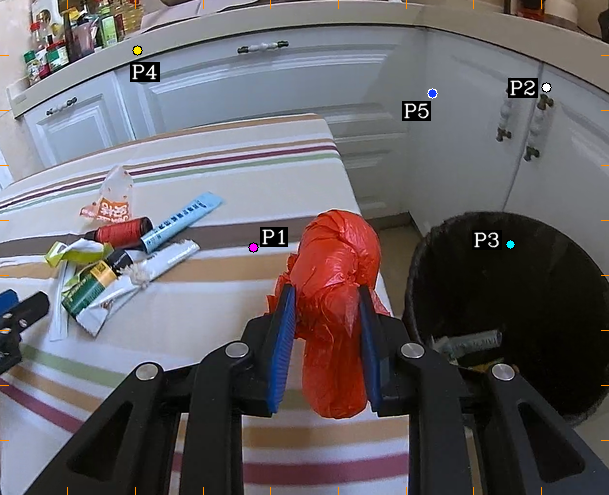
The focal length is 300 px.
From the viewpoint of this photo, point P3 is 32.4 cm away.
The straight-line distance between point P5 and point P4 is 75.6 cm.
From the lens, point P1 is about 22.3 cm away.
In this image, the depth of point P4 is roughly 51.7 cm.
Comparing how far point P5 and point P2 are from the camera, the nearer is point P2.
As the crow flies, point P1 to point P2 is 47.7 cm.
